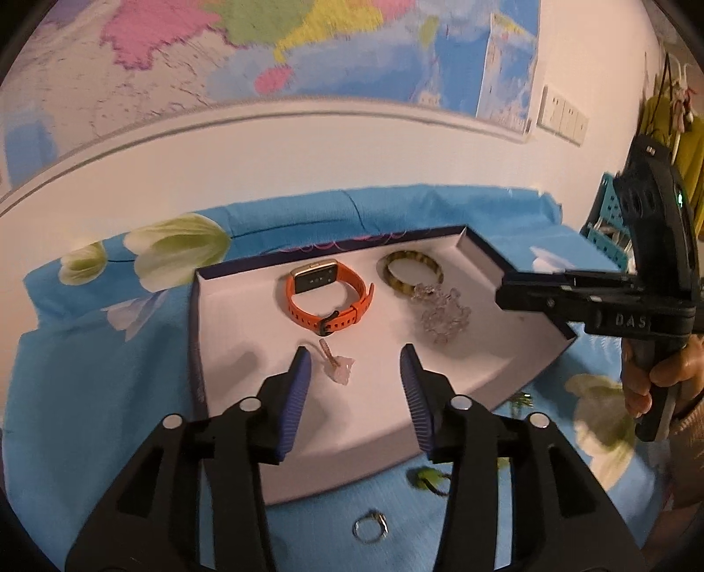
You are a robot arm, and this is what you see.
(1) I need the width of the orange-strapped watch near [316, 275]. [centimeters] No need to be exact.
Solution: 7 cm
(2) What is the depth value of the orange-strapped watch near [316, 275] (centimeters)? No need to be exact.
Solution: 23 cm
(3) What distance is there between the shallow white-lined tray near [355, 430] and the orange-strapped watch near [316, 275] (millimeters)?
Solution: 128 mm
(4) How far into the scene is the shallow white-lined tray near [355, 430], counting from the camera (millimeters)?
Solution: 152 mm
